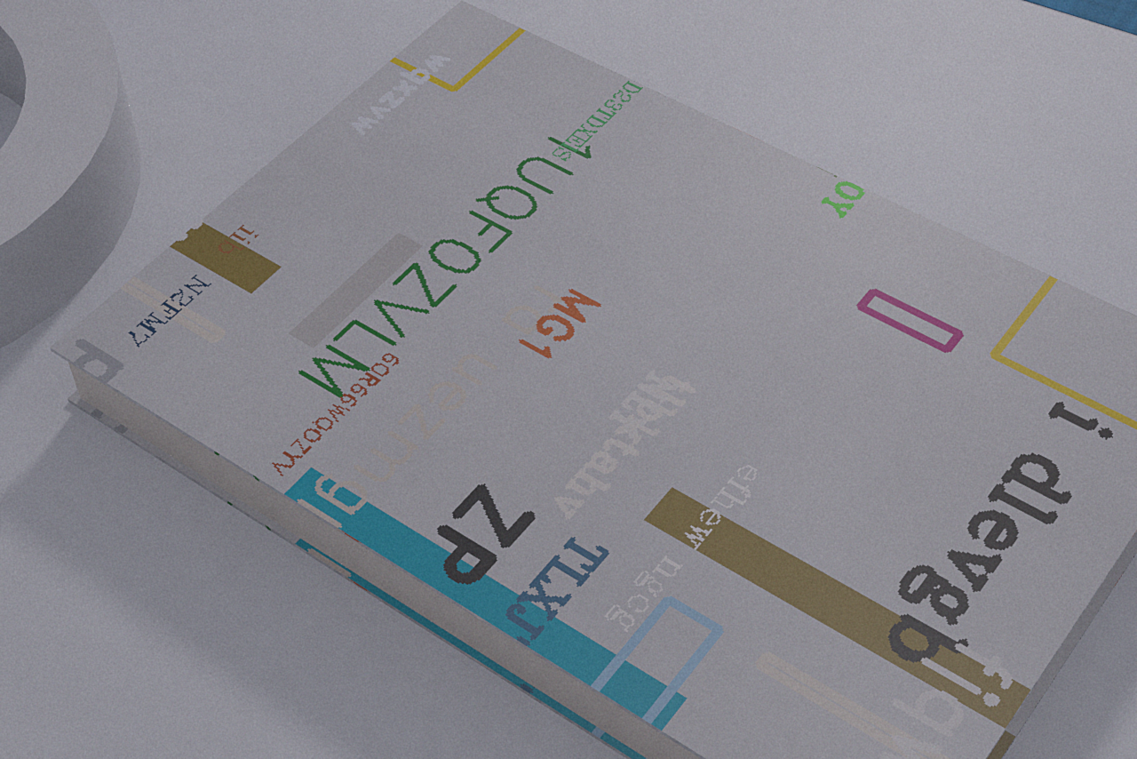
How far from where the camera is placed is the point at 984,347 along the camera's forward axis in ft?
1.138

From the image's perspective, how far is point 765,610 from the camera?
1.021 ft

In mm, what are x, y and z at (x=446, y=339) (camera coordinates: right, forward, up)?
(-23, 350, 7)

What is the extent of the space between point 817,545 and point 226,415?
0.107 meters

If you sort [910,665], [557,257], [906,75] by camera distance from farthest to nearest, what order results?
[906,75]
[557,257]
[910,665]

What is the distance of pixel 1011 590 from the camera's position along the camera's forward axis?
313 mm

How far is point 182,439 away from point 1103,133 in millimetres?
204

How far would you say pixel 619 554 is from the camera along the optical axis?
0.319m

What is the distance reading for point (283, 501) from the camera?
0.334 metres

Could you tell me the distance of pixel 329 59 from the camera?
426 millimetres

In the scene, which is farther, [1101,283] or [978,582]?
[1101,283]

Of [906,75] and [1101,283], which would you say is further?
[906,75]

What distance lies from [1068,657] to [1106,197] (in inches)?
4.48

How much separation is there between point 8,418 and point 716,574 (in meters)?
0.141

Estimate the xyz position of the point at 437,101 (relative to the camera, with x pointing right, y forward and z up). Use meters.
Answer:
(-0.027, 0.392, 0.057)

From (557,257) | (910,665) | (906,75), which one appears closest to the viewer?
(910,665)

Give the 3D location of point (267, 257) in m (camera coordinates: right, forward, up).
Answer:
(-0.058, 0.365, 0.023)

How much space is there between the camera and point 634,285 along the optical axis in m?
0.358

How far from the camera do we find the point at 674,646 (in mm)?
307

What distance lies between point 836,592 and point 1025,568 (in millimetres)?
32

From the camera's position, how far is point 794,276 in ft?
1.178

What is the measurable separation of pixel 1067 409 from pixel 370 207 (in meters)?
0.138
